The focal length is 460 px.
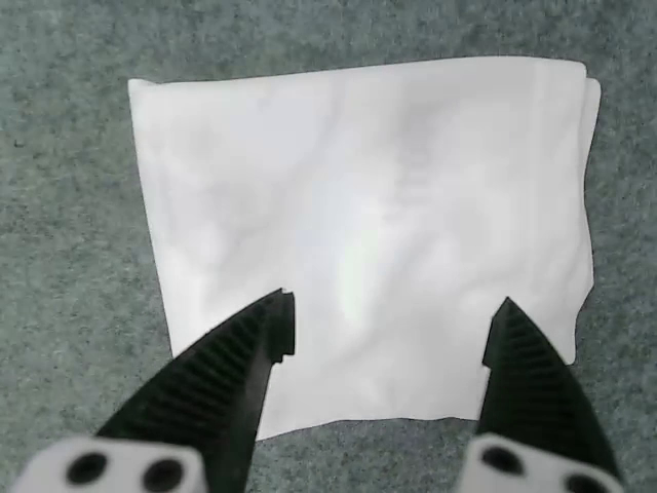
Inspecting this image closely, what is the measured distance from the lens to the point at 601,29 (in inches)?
7.61

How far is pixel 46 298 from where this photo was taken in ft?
0.70

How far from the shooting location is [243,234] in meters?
0.20

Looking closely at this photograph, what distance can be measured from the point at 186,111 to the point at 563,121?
159mm

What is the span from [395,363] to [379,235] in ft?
0.20

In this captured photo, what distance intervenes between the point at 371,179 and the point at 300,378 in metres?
0.10

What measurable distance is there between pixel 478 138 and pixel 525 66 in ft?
0.11

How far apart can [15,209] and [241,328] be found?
154 millimetres

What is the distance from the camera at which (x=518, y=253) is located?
20.6 cm

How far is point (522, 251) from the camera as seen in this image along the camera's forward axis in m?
0.21

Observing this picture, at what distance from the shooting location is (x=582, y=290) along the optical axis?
0.700 feet

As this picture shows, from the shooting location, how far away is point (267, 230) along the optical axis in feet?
0.68

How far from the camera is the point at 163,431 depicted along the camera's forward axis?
0.270ft

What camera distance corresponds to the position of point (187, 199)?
0.659ft

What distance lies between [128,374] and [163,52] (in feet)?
0.48

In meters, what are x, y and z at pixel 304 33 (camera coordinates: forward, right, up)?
(0.192, -0.014, 0.088)

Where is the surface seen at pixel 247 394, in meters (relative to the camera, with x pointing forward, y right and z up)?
(0.097, -0.019, -0.031)

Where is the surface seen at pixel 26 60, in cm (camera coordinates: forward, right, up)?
(19.3, -13.0, 7.8)
